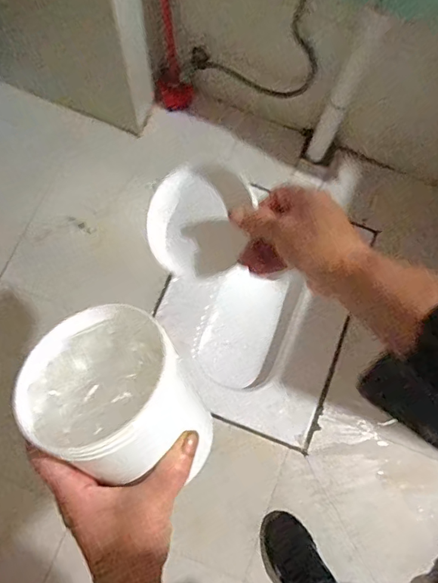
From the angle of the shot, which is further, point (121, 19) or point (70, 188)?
point (70, 188)

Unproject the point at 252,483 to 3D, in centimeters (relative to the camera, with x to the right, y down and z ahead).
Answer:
(7.4, 42.0, 100.3)

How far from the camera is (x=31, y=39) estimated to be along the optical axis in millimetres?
1058

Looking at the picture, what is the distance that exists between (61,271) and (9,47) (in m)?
0.533

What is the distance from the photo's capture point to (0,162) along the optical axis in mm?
1110

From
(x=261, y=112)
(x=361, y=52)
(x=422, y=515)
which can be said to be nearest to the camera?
(x=361, y=52)

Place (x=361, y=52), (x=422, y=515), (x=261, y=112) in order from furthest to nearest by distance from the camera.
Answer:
(x=261, y=112)
(x=422, y=515)
(x=361, y=52)

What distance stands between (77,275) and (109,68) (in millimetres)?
488

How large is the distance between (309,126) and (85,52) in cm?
54.5

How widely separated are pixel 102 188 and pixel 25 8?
0.418 meters

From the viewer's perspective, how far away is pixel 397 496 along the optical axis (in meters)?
0.964

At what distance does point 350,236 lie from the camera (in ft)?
1.180

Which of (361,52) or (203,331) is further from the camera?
(203,331)

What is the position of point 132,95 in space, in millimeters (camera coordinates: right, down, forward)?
(-206, -466, 1090)

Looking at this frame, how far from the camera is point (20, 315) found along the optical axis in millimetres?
1088

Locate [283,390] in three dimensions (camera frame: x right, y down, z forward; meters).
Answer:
(0.146, 0.225, 1.046)

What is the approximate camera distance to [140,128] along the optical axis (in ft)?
3.688

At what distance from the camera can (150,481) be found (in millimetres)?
324

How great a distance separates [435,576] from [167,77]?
3.990ft

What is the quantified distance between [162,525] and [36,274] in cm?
89.9

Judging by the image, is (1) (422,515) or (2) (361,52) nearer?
(2) (361,52)

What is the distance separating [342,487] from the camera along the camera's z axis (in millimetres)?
987

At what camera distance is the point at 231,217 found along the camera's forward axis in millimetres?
415
